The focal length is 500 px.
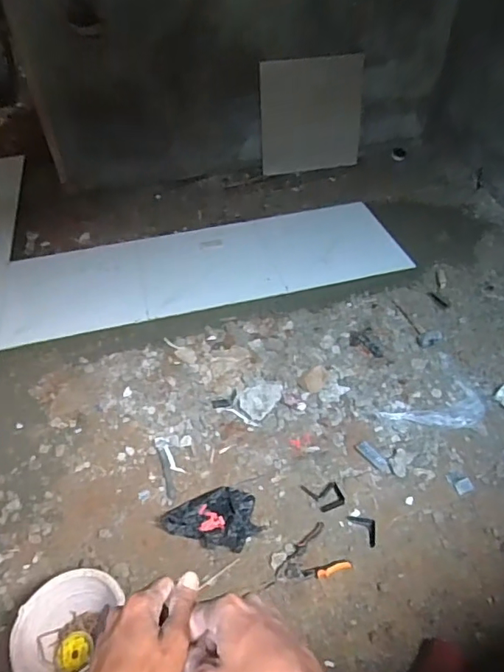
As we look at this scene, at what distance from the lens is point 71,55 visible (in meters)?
2.335

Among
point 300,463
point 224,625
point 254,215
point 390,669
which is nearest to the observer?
point 224,625

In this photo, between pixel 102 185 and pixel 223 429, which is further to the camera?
pixel 102 185

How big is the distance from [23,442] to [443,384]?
143.2cm

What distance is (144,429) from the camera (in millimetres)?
1666

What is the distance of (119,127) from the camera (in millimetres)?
2575

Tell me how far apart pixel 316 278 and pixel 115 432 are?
99.5 cm

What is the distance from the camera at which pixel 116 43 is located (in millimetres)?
2414

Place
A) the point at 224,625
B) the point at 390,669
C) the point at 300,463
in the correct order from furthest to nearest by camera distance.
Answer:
the point at 300,463 → the point at 390,669 → the point at 224,625

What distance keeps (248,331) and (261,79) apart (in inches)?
52.10

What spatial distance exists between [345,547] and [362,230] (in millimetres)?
1412

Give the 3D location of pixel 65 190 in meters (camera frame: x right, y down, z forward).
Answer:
(-0.958, -0.750, 2.574)

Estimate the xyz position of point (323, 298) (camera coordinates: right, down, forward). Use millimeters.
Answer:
(300, -155, 2085)

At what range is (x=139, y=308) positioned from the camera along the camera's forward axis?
201.6cm

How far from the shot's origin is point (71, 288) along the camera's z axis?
2.152 meters

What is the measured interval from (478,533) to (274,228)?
154.3 cm

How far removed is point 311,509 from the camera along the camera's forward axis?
57.80 inches

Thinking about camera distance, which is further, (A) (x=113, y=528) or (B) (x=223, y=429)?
(B) (x=223, y=429)

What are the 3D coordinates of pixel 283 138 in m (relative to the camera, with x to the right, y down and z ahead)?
(0.159, -1.005, 2.539)

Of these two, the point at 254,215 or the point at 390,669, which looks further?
the point at 254,215

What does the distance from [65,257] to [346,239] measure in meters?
1.290

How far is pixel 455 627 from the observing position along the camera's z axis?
1.237 meters

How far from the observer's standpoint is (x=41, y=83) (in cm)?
231.6
